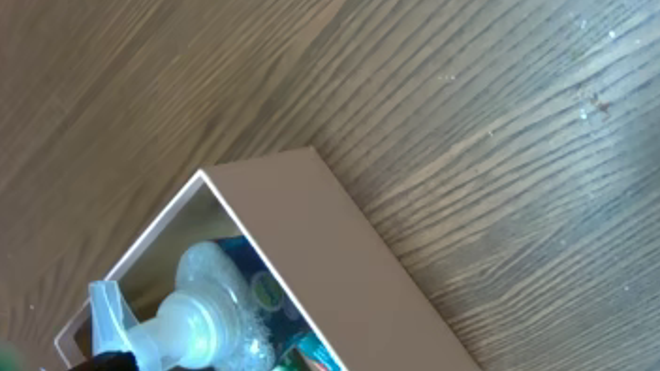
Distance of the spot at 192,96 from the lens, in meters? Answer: 0.471 meters
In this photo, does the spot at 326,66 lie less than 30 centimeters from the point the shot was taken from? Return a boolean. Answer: false
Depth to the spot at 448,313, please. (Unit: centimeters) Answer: 38.3 centimeters
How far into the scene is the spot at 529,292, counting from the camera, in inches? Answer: 13.8 inches
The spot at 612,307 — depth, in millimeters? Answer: 326 millimeters
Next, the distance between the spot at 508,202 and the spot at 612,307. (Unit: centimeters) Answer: 8.3 centimeters
